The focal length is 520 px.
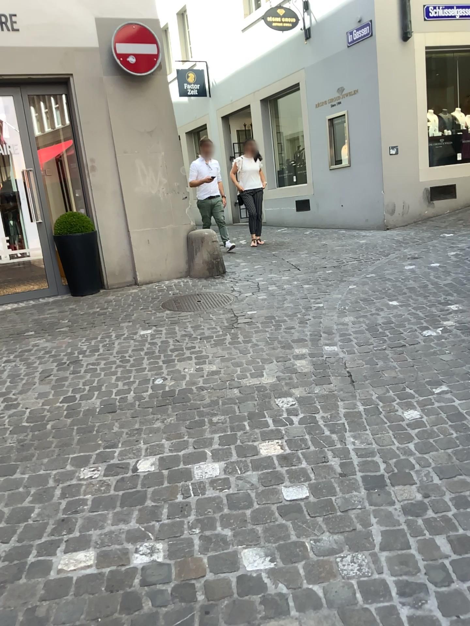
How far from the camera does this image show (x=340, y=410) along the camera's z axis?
2668 millimetres

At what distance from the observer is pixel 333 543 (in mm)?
1779

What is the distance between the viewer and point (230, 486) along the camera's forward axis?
214cm

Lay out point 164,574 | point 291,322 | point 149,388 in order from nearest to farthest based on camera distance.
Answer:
point 164,574 → point 149,388 → point 291,322

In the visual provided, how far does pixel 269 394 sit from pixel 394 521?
3.88 feet

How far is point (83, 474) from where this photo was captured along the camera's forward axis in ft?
7.60

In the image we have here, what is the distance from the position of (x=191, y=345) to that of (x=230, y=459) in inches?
61.2

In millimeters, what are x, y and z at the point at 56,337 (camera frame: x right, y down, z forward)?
(-1472, 216, 4273)

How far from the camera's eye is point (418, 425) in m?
2.44

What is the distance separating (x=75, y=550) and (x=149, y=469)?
51cm

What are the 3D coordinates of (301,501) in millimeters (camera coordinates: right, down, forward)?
(251, 734, 2010)

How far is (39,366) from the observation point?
365 centimetres

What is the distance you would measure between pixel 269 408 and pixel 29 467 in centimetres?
121

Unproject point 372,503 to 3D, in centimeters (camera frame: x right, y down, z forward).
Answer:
(51, 72, 195)

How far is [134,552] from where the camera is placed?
182 centimetres

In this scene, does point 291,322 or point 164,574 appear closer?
point 164,574

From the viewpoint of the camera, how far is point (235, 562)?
5.69ft

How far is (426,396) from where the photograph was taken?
2.72 meters

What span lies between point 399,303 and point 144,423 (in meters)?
2.45

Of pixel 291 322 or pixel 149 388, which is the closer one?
pixel 149 388

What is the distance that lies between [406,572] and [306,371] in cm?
162

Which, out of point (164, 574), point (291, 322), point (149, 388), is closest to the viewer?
point (164, 574)
